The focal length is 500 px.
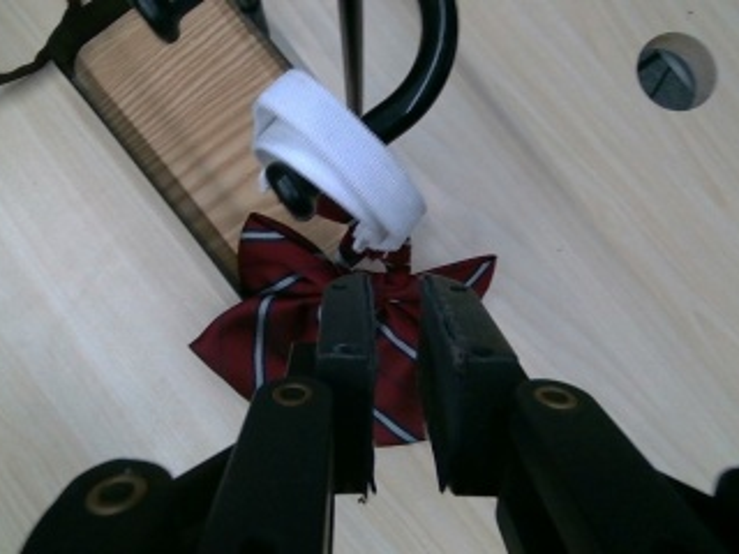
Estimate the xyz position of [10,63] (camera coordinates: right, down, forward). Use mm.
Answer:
(-213, -127, 284)

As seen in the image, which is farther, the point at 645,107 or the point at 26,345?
the point at 645,107

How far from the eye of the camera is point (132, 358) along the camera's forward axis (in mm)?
277

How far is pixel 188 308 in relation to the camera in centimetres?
28.2

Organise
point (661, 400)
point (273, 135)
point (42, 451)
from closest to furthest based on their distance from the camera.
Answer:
point (273, 135), point (42, 451), point (661, 400)

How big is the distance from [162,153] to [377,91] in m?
0.131

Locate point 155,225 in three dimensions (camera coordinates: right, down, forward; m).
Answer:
(-0.124, -0.030, 0.284)

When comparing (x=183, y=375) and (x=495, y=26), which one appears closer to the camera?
(x=183, y=375)

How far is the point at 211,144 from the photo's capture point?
0.922 ft

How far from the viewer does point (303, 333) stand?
26.0cm

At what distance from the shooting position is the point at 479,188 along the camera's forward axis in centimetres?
30.1

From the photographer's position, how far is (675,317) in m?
0.304

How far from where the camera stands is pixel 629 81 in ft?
1.026

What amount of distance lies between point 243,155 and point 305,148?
0.650 feet

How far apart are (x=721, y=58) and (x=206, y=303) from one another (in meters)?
0.345

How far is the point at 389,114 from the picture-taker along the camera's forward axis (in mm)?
102

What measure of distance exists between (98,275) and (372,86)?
19.5cm
